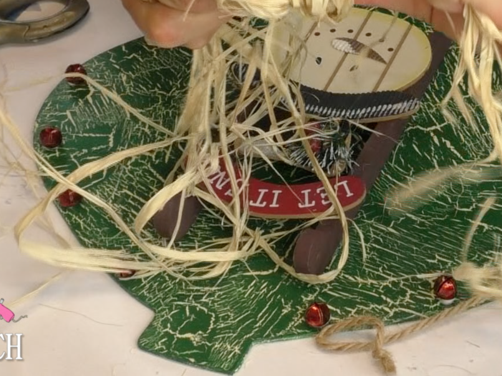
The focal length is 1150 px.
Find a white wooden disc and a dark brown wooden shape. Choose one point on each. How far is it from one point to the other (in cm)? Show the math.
White wooden disc: pixel (363, 67), depth ≈ 69.6 cm
Dark brown wooden shape: pixel (365, 168), depth ≈ 63.5 cm
Gap across the image ≈ 5.6 cm
Depth gap = 69.6 - 63.5 = 6.1 cm
Total distance = √(gap across the image² + depth gap²) = √(5.6² + 6.1²) = 8.3 cm
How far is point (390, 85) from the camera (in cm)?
68.2
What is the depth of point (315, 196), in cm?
61.5
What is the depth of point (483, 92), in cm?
54.2
